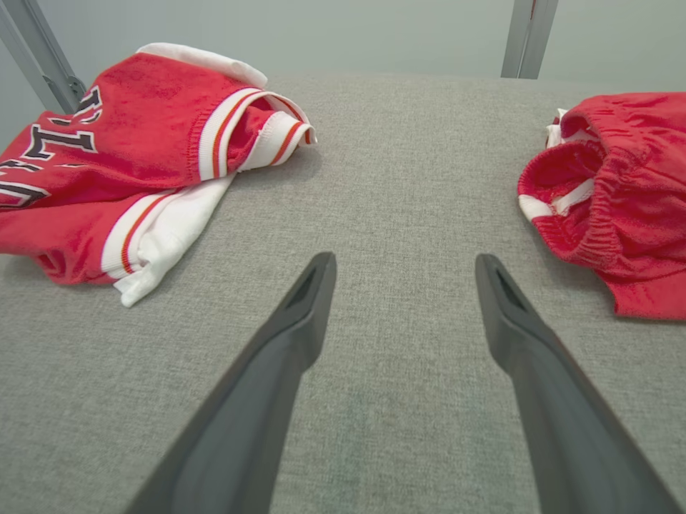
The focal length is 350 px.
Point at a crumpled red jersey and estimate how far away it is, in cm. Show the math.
Location: (116, 158)
Endpoints: (33, 259), (248, 65)
Span in pixels = √((248 − 33)² + (259 − 65)²) = 290 px
Actual span ≈ 16.6 cm
Distance = focal length × actual span / span in pixels = 350 × 16.6 / 290 = 20.0 cm
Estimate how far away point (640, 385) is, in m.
0.146
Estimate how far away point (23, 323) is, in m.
0.168
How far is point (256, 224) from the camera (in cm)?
21.0
